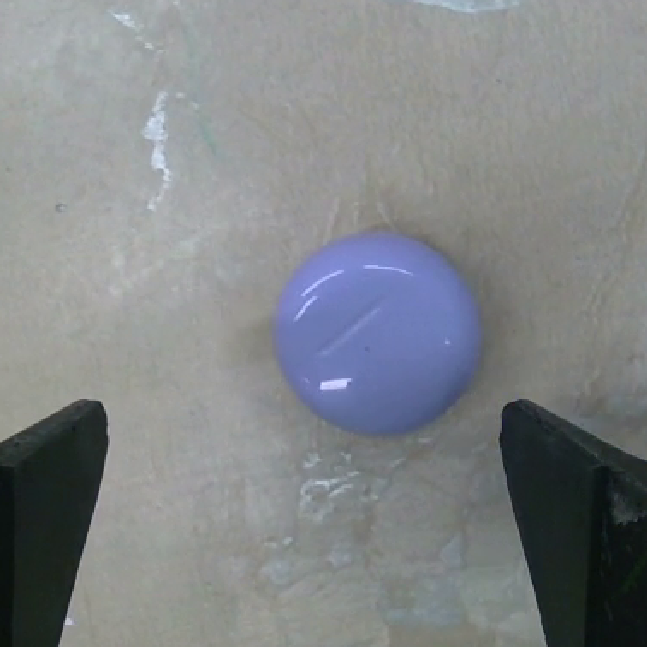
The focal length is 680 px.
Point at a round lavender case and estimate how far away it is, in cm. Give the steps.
Position in the image: (379, 334)
Endpoints: (274, 333), (478, 333)
Apparent span = 478 - 274 = 204 px
Actual span ≈ 4.7 cm
Depth = focal length × actual span / apparent span = 680 × 4.7 / 204 = 15.7 cm
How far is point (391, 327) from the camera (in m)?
0.152
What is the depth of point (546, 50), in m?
0.148
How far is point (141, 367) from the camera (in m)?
0.194
